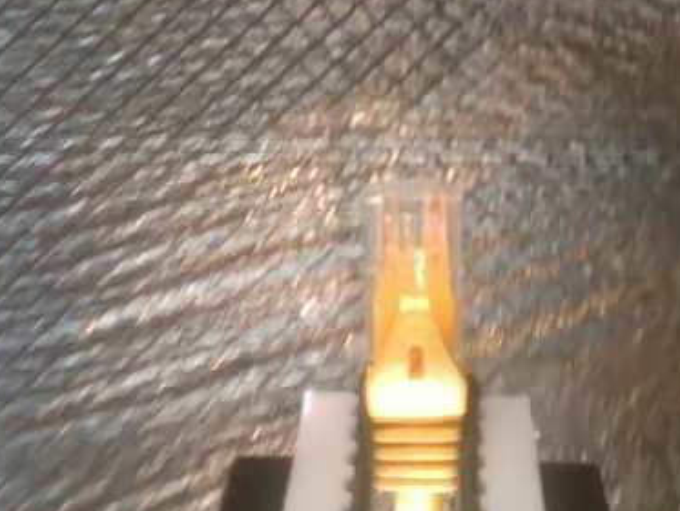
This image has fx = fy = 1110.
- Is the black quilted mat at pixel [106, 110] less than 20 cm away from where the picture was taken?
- no
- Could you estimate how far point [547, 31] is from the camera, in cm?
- around 35.0 cm
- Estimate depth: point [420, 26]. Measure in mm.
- around 347 mm
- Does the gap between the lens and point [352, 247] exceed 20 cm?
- yes
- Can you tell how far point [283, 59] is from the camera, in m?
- around 0.349 m
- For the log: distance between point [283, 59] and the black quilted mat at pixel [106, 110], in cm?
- around 5.7 cm
